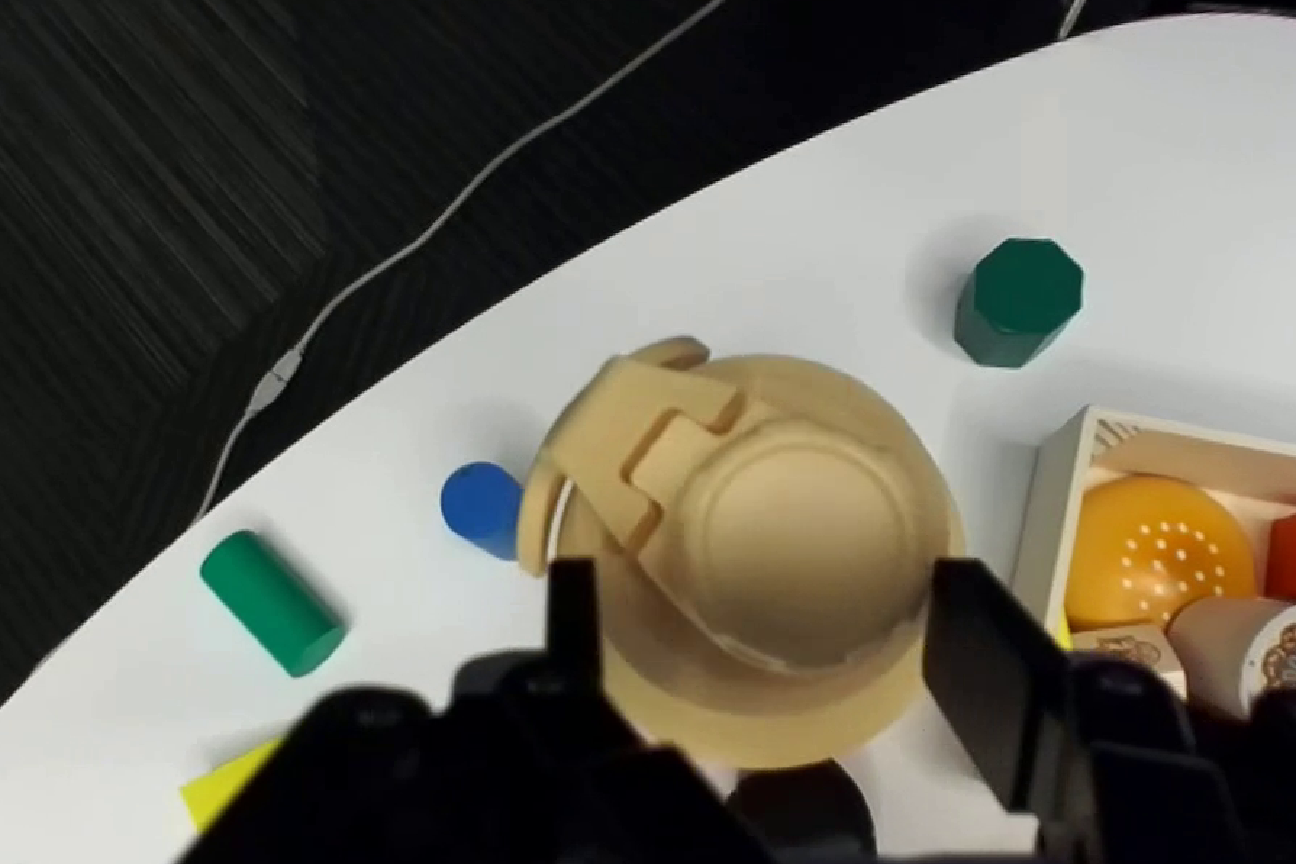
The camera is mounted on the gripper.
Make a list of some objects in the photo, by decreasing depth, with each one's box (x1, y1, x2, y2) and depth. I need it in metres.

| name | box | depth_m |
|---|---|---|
| green cylinder | [200, 531, 345, 677] | 0.412 |
| dark green octagonal block | [954, 238, 1084, 368] | 0.383 |
| blue cylinder | [441, 462, 522, 561] | 0.377 |
| orange perforated ball | [1064, 475, 1257, 631] | 0.376 |
| black round object | [728, 760, 876, 857] | 0.367 |

